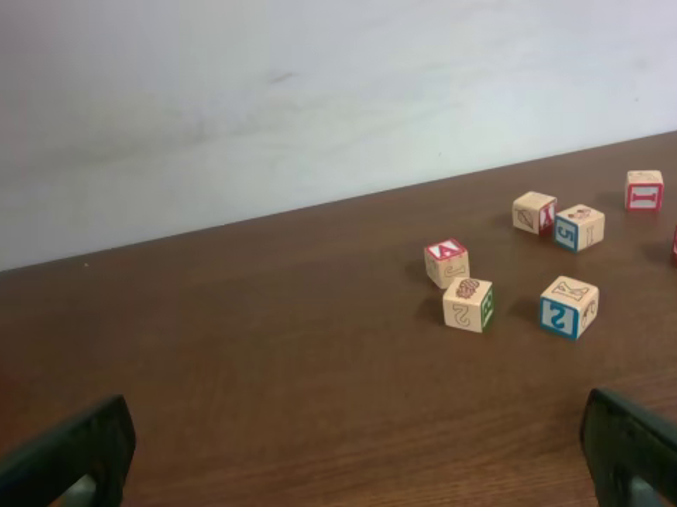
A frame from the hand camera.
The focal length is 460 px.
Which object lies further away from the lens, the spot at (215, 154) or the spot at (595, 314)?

The spot at (215, 154).

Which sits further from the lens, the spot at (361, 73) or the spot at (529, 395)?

The spot at (361, 73).

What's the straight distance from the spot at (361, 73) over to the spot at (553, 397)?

42.9 centimeters.

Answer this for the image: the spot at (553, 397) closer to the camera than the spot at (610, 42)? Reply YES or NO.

YES.

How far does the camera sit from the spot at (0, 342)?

49.6 centimeters.

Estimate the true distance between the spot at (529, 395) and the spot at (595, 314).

9.2 centimeters.

